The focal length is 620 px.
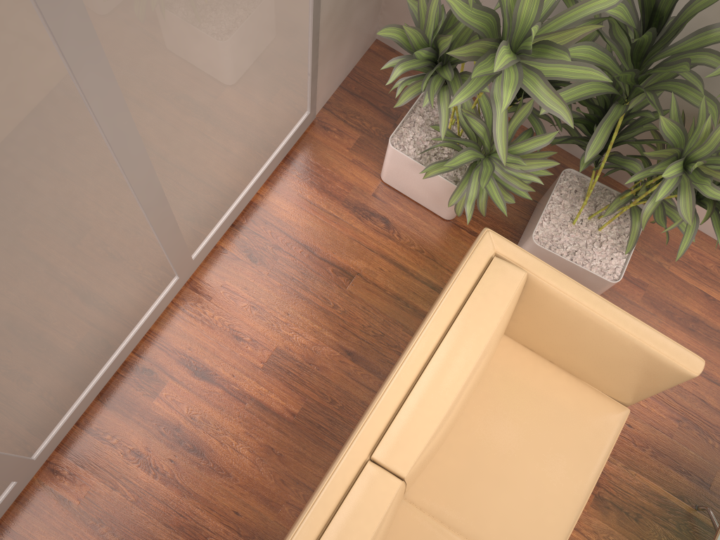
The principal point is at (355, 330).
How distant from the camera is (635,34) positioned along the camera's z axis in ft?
6.29

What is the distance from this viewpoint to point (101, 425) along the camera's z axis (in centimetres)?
260

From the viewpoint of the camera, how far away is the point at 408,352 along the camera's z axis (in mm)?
1986

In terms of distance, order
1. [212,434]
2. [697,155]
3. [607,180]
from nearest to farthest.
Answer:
[697,155] → [212,434] → [607,180]

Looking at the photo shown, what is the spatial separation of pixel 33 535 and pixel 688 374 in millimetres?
2510

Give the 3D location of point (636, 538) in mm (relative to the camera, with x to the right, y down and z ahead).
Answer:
(1208, 894, 2668)

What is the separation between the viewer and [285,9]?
7.14ft

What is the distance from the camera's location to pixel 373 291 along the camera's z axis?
9.44 feet

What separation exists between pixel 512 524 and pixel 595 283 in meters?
1.14

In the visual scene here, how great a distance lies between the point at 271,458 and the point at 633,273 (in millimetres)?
1935

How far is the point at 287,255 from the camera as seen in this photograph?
2.89m

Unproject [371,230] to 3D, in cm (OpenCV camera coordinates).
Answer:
(8, -48, 296)

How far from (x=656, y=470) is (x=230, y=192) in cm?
224

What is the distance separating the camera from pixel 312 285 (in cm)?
286

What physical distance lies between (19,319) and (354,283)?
1462mm

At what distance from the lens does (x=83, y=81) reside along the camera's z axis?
1.47 m

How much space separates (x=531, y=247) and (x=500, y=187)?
299 millimetres

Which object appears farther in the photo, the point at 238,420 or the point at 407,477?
the point at 238,420

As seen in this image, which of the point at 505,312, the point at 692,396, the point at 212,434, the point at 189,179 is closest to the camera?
the point at 505,312

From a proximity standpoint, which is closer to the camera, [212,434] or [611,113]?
[611,113]

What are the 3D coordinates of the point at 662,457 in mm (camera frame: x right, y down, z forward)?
(1374, 569, 2777)

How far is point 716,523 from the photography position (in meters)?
2.62

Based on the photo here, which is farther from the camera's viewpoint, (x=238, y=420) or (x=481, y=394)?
(x=238, y=420)
